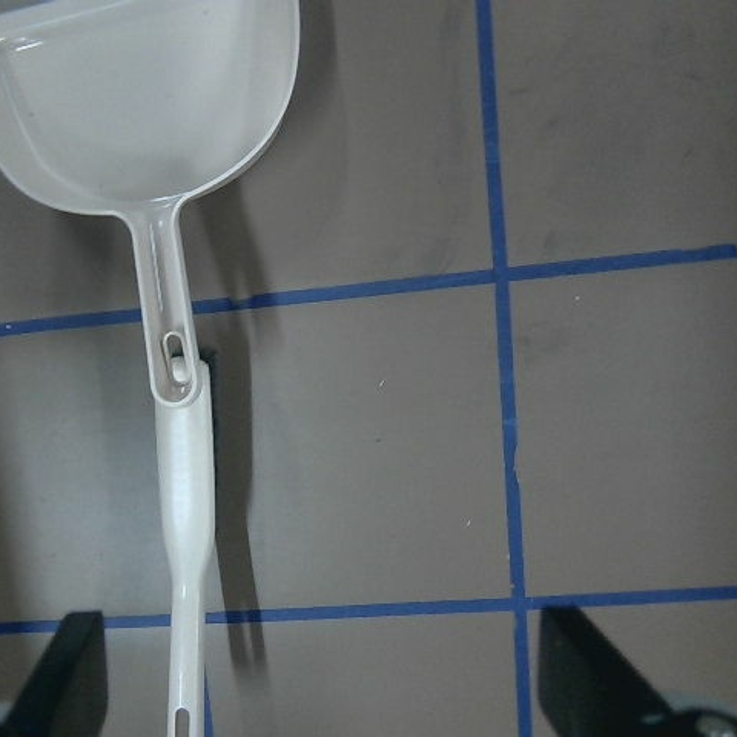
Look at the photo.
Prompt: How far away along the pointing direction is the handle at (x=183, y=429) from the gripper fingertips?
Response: Moving straight along its axis, the tool tip reaches the level of the handle at (x=183, y=429) after 31.5 centimetres.

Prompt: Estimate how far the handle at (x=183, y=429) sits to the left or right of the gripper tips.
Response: Measured left/right from the fingertips, the handle at (x=183, y=429) sits 7.1 centimetres to the left.

